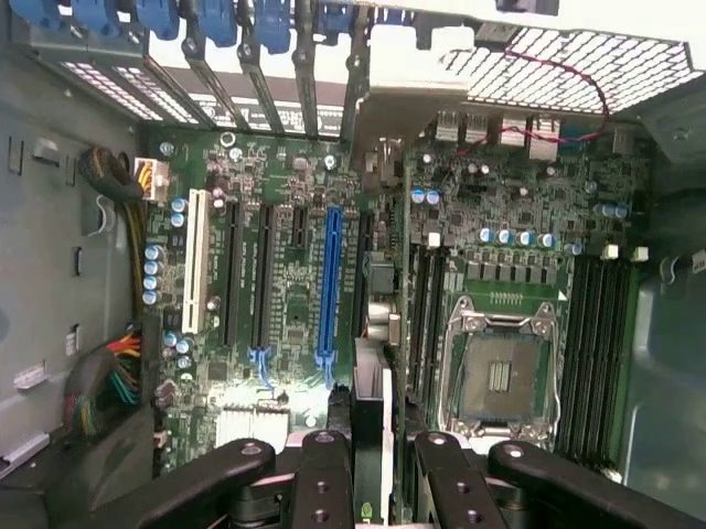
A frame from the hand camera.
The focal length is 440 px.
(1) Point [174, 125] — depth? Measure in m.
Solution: Around 0.260m.
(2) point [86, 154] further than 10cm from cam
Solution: Yep
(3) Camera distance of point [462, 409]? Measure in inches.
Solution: Point [462, 409] sits about 11.2in away.
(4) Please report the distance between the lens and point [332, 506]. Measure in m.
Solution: About 0.077m from the camera.
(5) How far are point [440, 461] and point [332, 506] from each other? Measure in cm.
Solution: 2.9cm
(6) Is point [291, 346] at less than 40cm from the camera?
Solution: Yep
